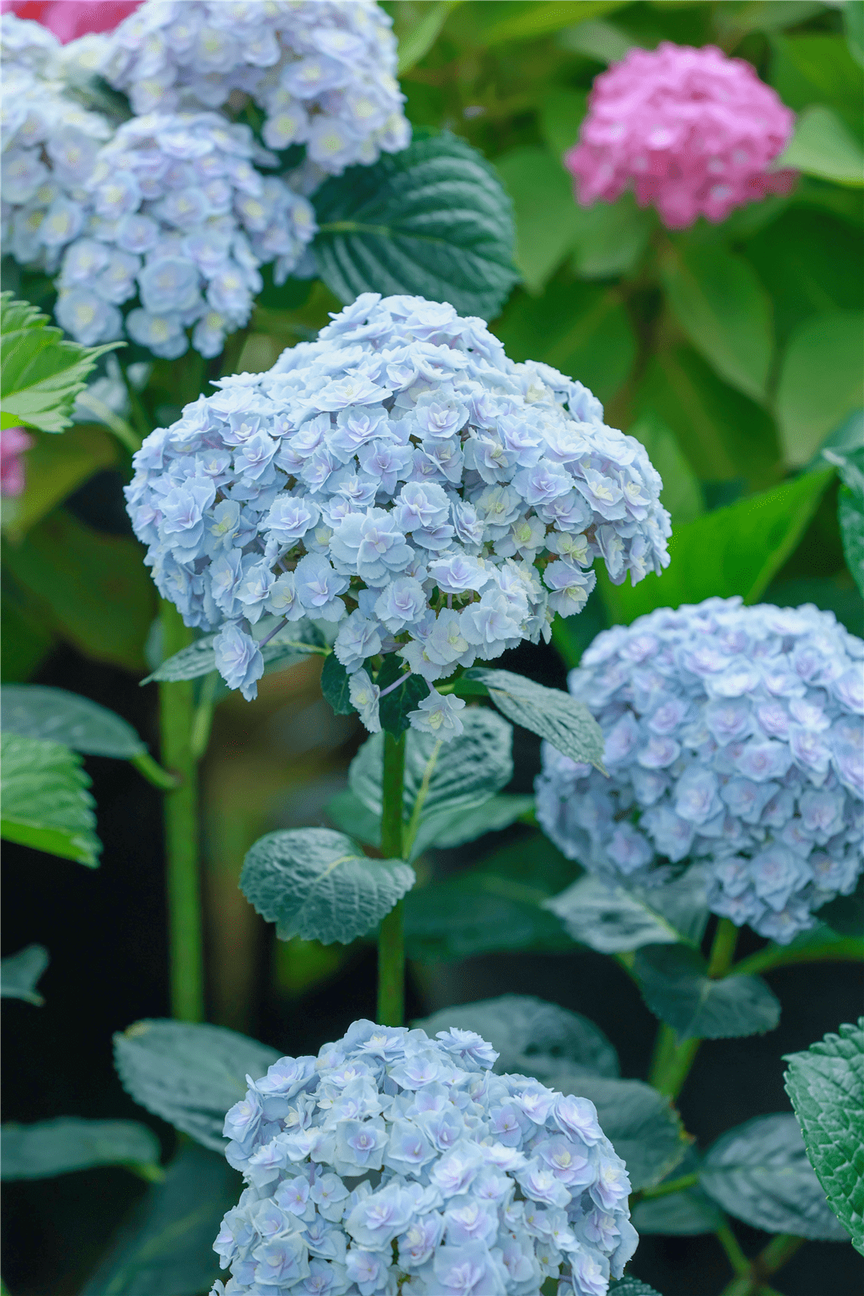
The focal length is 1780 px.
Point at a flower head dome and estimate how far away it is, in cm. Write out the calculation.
Position in the image: (391, 495)
Edge pixels: (131, 507), (659, 484)
Apparent span = sqrt((659 - 131)^2 + (507 - 484)^2) = 529 px
Actual span: about 17.9 cm
Distance = focal length * actual span / apparent span = 1780 * 17.9 / 529 = 60.2 cm
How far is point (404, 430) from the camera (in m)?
0.594
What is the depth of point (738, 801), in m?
0.685
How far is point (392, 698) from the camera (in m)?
0.616
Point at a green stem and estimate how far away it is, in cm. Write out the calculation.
Position in the image: (183, 830)
Edge pixels: (171, 604), (190, 1020)
Apparent span = sqrt((190 - 171)^2 + (1020 - 604)^2) = 416 px
Actual span: about 20.1 cm
Distance = focal length * actual span / apparent span = 1780 * 20.1 / 416 = 86.0 cm
